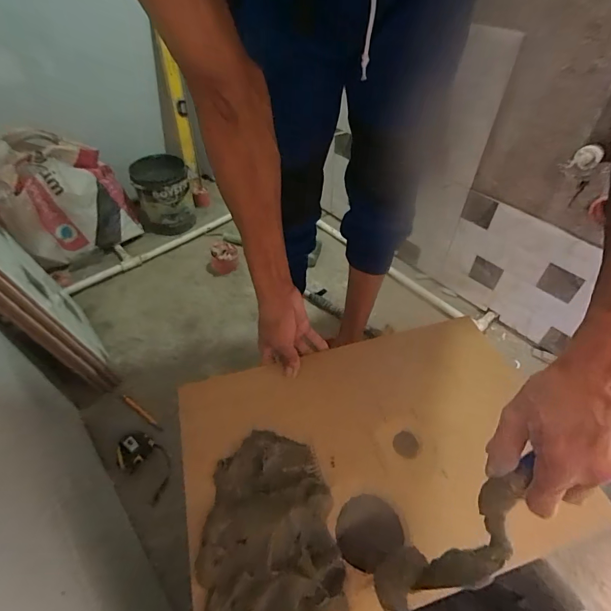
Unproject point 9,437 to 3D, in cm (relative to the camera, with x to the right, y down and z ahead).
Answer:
(-48.5, 21.6, 61.7)

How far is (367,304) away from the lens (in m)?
0.792

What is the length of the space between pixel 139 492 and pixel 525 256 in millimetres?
960

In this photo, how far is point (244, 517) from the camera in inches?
15.42

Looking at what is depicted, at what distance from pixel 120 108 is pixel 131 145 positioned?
0.416 ft

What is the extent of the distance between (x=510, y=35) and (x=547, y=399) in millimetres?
689

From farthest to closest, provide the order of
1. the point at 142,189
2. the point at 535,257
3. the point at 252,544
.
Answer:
the point at 142,189 > the point at 535,257 > the point at 252,544

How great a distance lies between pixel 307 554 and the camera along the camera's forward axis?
36.8 cm

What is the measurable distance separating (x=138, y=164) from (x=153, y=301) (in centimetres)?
50.7

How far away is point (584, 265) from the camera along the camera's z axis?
0.768 metres

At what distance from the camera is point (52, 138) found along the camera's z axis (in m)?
1.134

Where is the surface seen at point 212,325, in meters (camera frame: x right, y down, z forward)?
(-0.262, 0.056, 1.047)

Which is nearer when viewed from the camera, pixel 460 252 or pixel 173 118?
pixel 460 252

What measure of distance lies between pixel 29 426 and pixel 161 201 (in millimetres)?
752

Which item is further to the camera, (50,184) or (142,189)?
(142,189)

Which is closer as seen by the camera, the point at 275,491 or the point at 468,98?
the point at 275,491

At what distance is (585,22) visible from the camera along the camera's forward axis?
0.584 meters

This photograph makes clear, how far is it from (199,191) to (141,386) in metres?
0.749

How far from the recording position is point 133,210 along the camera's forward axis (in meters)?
1.297

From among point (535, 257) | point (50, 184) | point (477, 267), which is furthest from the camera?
point (50, 184)

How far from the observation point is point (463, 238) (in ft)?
3.124

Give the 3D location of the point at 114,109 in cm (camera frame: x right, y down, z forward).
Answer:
(-66.6, -68.4, 128.2)

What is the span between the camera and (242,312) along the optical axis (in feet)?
3.391
